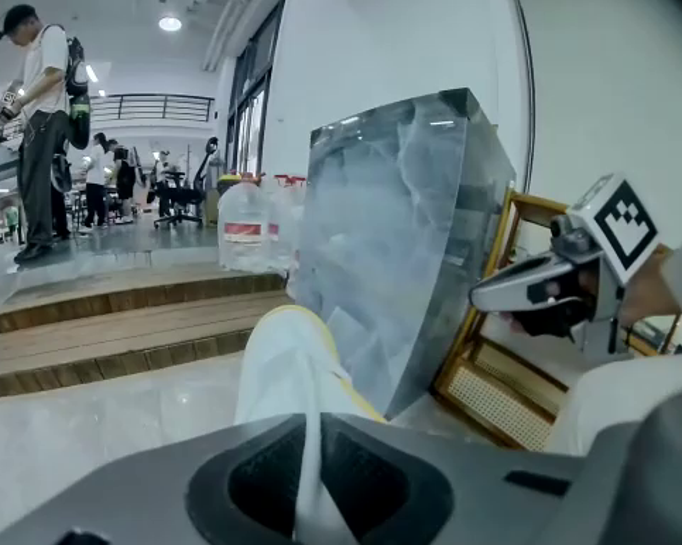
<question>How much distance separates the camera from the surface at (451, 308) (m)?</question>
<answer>Approx. 0.510 m.</answer>
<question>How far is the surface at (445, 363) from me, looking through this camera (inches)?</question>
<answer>Approx. 25.2 in.</answer>
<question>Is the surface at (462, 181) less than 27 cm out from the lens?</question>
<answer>No.</answer>
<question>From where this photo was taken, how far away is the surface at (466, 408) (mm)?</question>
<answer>Approx. 549 mm.</answer>
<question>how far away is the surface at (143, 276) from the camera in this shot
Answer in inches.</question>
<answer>Approx. 31.9 in.</answer>
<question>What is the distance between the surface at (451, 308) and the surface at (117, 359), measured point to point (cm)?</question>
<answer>Approx. 101.0 cm.</answer>
